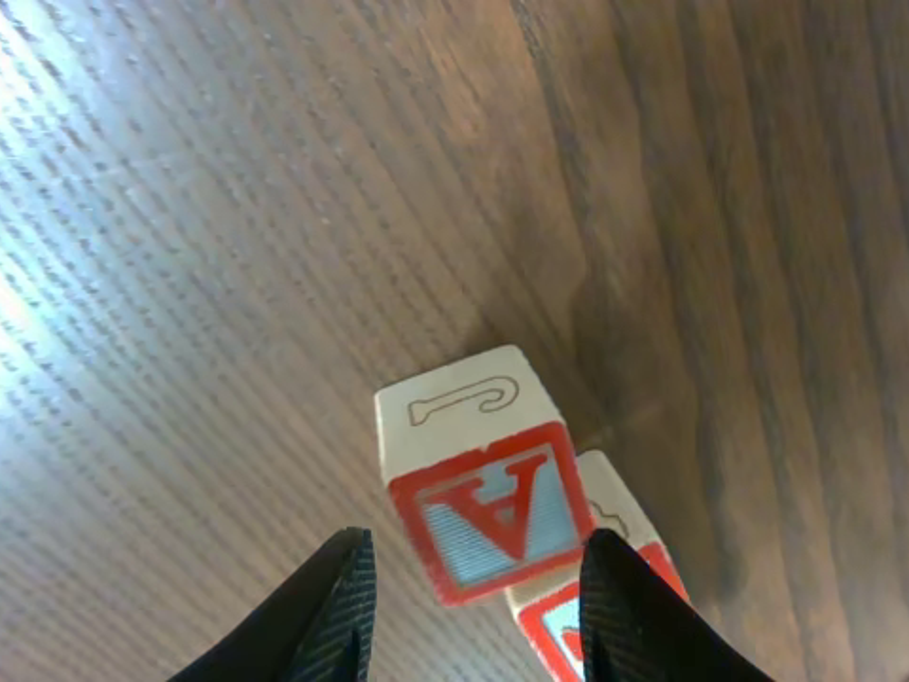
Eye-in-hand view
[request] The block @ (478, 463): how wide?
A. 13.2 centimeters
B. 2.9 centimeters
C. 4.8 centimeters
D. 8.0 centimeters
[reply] B
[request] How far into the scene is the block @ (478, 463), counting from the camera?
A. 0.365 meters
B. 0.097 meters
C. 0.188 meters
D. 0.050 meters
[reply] B
